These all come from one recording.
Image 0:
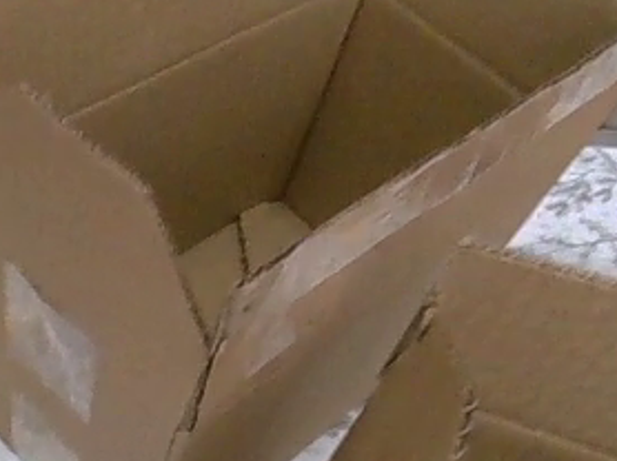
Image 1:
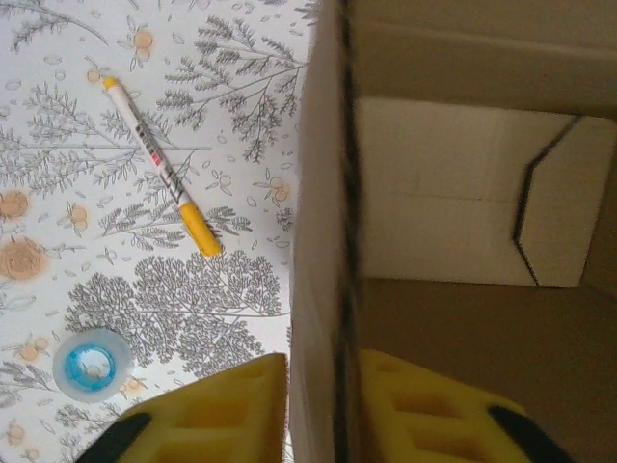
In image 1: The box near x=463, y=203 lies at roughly 27.0 cm from the camera.
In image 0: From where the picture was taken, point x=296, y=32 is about 41.8 cm away.
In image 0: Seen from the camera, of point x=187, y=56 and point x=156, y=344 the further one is point x=187, y=56.
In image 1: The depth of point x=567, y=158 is 26.8 cm.
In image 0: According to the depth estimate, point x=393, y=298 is 32.9 cm from the camera.
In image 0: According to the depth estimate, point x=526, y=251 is 59.0 cm from the camera.
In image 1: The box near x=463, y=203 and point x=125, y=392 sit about 28.6 cm from each other.
